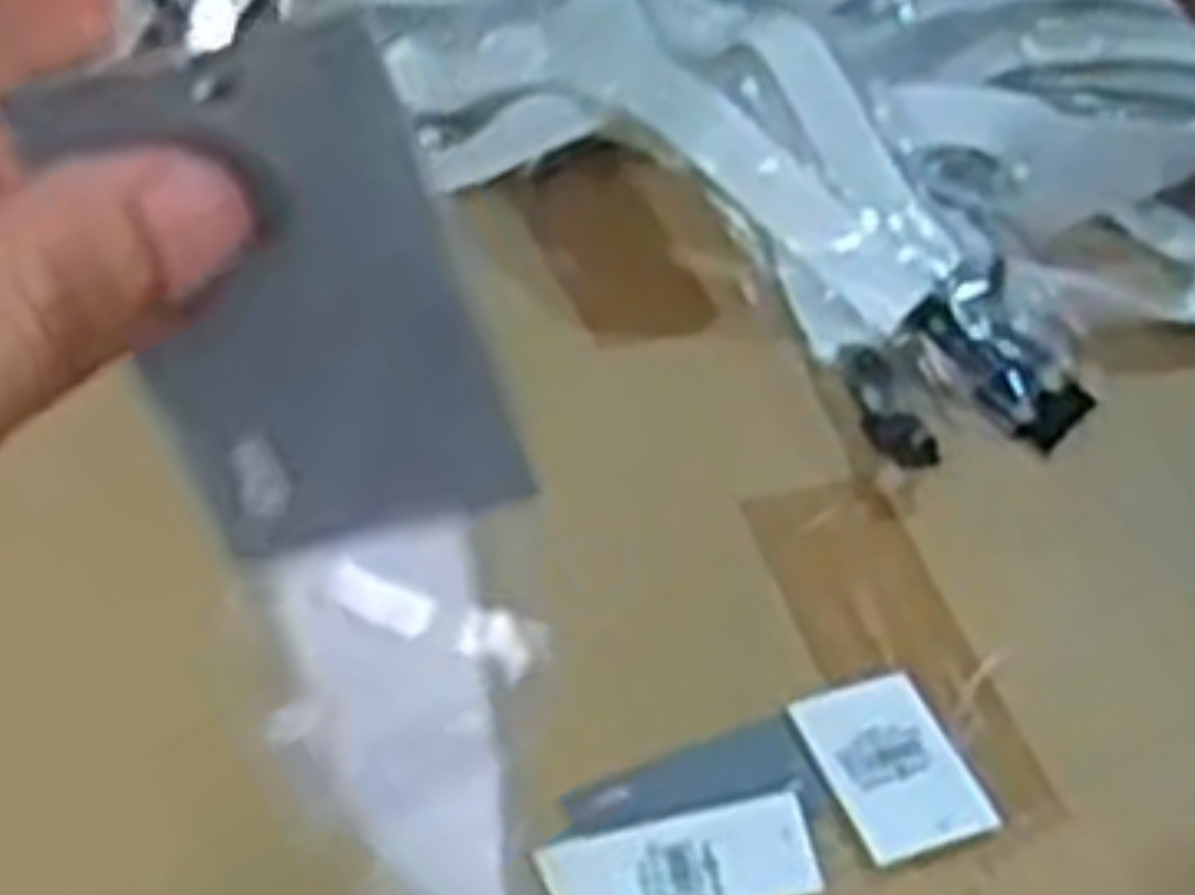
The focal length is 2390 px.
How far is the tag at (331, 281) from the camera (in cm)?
25.7
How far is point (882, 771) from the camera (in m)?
0.70
